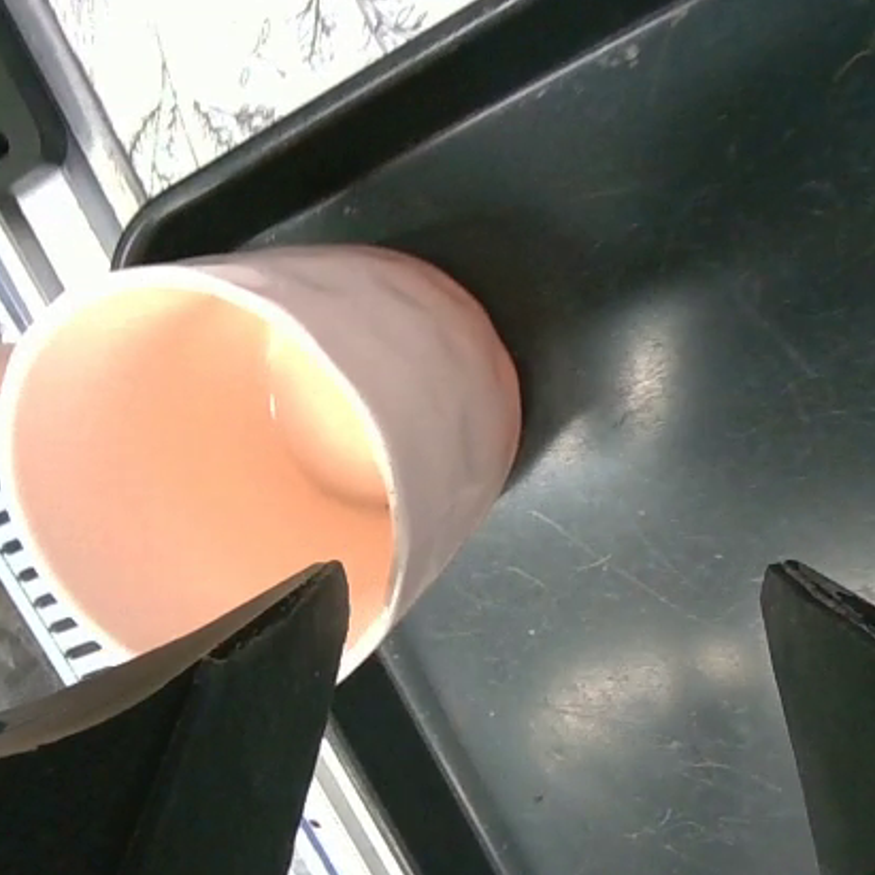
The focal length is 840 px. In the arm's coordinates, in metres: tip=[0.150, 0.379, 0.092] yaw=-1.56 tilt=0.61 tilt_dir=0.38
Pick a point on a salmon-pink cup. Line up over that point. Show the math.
Salmon-pink cup: at (203, 428)
Where the gripper would land: (633, 450)
Offset right in the image ≈ -0.102 m
Offset up in the image ≈ 0.010 m
Image right, in the arm's axes = (cos(yaw), sin(yaw)) = (cos(-1.56), sin(-1.56)) = (0.011, -1.000)
Image up, in the arm's axes = (-sin(yaw), cos(yaw)) = (1.000, 0.011)
Move = offset right * image right + offset up * image up = -0.102 * (0.011, -1.000) + 0.010 * (1.000, 0.011) = (0.009, 0.102) m
Target = tip + move = (0.150, 0.379) + (0.009, 0.102) = (0.159, 0.481) m
Distance to move = sqrt(0.009^2 + 0.102^2) = 0.102 m
Lined up to begin with (within 0.02 m)? 0.102 >= 0.02, so no
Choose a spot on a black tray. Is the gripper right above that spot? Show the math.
Black tray: at (799, 222)
Where the gripper would land: (633, 450)
Offset right in the image ≈ 0.039 m
Offset up in the image ≈ 0.060 m
Image right, in the arm's axes = (cos(yaw), sin(yaw)) = (cos(-1.56), sin(-1.56)) = (0.011, -1.000)
Image up, in the arm's axes = (-sin(yaw), cos(yaw)) = (1.000, 0.011)
Move = offset right * image right + offset up * image up = 0.039 * (0.011, -1.000) + 0.060 * (1.000, 0.011) = (0.060, -0.038) m
Target = tip + move = (0.150, 0.379) + (0.060, -0.038) = (0.210, 0.341) m
Distance to move = sqrt(0.060^2 + (-0.038)^2) = 0.071 m
Lined up (within 0.02 m)? 0.071 >= 0.02, so no
